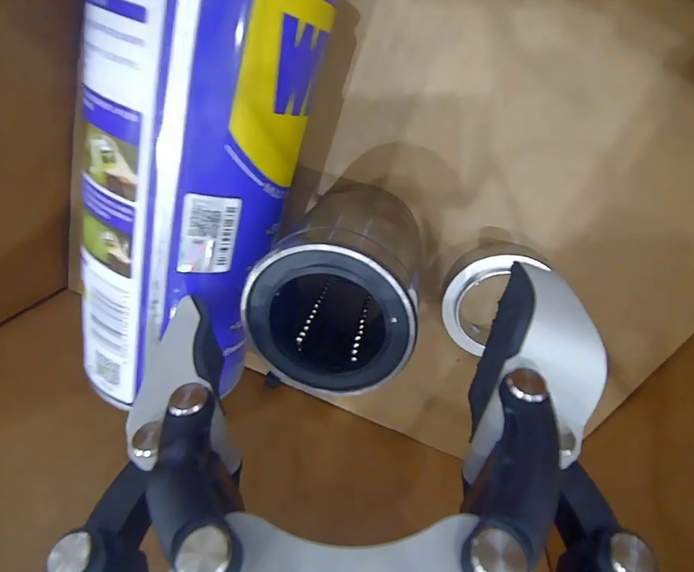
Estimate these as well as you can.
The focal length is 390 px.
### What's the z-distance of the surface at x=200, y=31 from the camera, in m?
0.083 metres

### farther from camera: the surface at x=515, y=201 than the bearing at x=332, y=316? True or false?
true

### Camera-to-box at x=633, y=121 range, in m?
0.125 metres

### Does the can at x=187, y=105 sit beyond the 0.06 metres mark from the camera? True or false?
true

